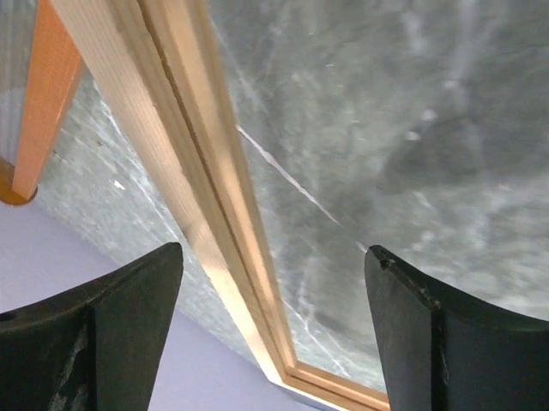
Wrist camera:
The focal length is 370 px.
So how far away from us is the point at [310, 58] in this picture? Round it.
12 centimeters
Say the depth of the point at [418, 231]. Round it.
16 centimeters
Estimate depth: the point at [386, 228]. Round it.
17 centimeters
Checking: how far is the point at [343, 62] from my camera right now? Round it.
12 centimeters
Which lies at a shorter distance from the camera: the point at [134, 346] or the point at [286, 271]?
The point at [134, 346]
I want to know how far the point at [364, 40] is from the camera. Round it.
11 centimeters
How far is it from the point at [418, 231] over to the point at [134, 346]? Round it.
12 centimeters
